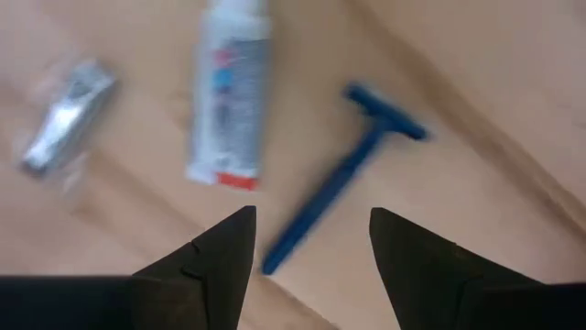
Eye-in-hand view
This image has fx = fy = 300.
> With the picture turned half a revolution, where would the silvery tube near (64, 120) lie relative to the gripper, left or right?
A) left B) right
B) right
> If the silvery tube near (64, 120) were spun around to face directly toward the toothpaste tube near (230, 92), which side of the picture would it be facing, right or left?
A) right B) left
A) right
